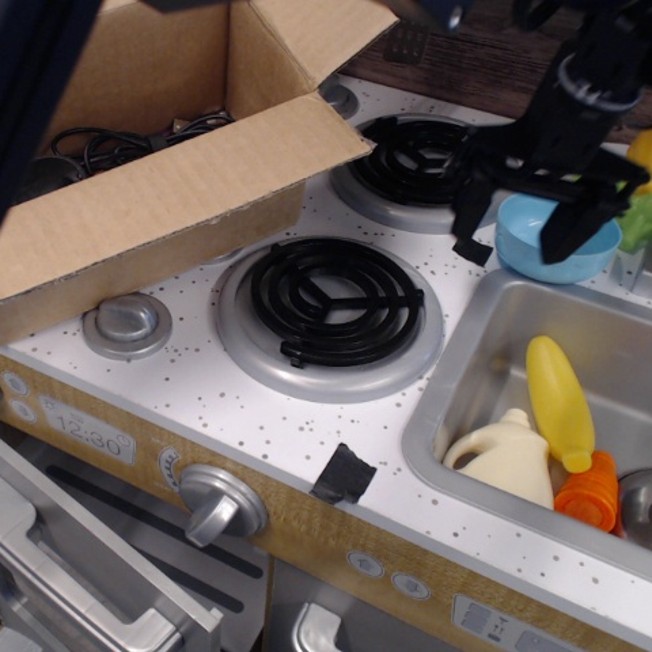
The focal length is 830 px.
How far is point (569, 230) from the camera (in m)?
0.458
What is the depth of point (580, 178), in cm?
45.9
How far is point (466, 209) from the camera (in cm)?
45.6
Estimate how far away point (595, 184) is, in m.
0.448
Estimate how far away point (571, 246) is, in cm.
46.6
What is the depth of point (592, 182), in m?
0.452
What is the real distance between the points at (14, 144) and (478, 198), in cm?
33.9
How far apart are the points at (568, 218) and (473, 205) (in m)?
0.059
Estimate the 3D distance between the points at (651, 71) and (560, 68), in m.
0.041
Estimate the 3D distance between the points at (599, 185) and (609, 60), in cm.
8.1
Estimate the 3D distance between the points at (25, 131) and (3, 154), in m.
0.006
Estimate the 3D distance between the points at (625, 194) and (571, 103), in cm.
7.7
